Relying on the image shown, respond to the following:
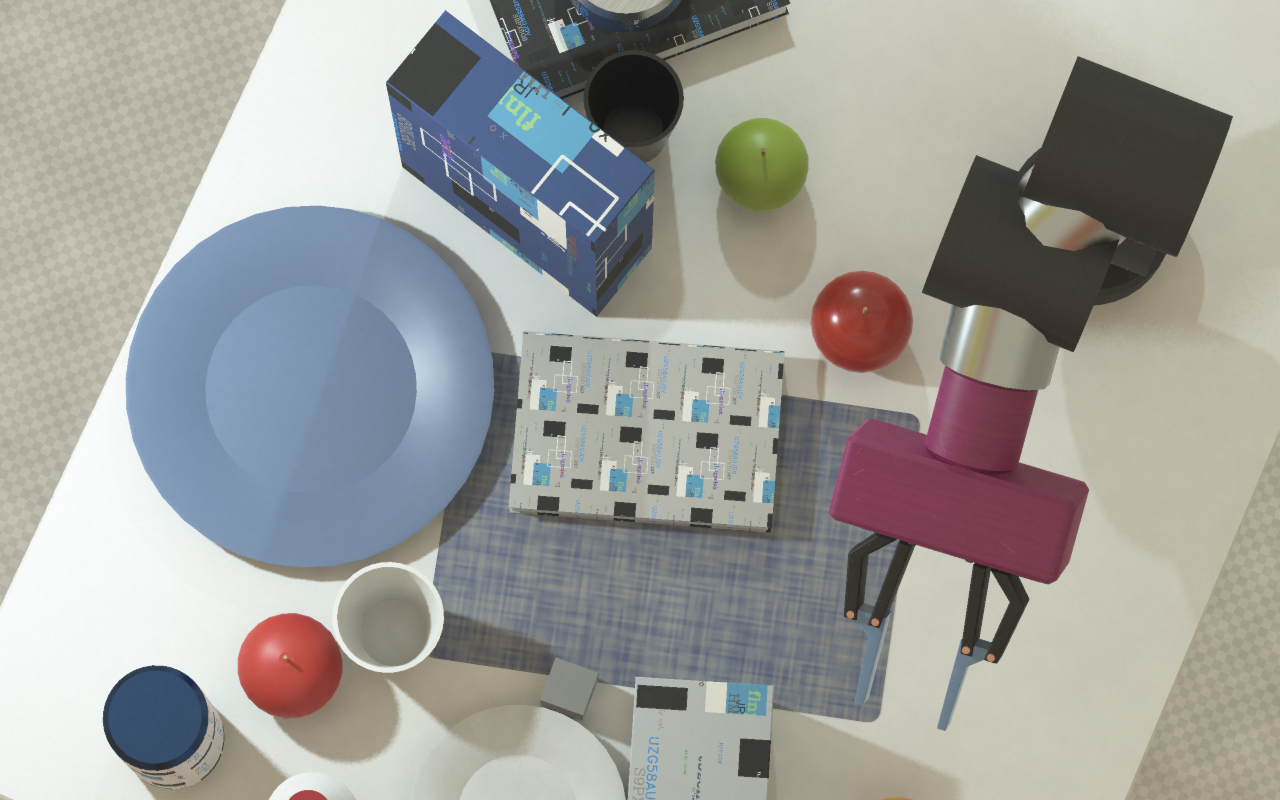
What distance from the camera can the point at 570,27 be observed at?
292.2cm

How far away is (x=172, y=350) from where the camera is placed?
289.2 cm

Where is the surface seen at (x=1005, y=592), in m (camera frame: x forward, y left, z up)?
(2.514, -0.209, -0.110)

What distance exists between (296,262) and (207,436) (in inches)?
5.10

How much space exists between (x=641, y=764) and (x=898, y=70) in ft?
1.68

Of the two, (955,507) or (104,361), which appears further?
(104,361)

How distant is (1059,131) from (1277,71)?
584 millimetres

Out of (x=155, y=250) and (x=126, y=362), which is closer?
(x=126, y=362)

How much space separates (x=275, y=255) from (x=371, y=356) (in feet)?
0.30

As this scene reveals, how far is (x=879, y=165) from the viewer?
2.93 meters

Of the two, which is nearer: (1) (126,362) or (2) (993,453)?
(2) (993,453)

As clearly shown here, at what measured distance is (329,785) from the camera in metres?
2.75

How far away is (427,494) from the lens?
287.2cm

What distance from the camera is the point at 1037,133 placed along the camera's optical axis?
2936mm

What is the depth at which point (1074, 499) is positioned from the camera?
2485 millimetres

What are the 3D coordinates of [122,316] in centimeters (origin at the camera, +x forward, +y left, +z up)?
(387.4, 45.5, 7.3)

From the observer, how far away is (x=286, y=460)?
2.89 m
